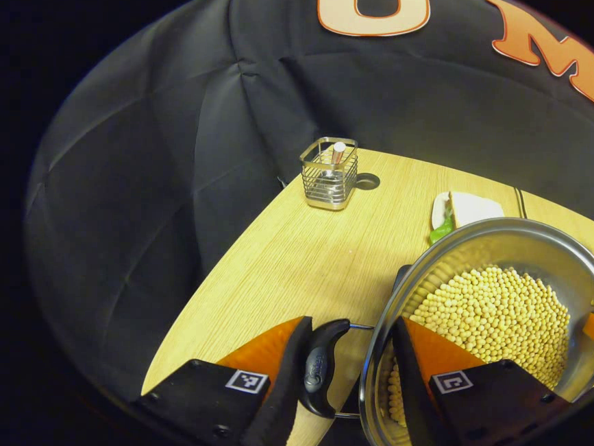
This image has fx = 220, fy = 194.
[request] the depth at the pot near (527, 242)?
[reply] ~12.5 centimetres
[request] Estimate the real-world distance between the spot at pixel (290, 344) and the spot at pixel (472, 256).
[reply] ~18.0 centimetres
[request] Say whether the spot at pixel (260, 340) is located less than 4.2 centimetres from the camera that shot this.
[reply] No
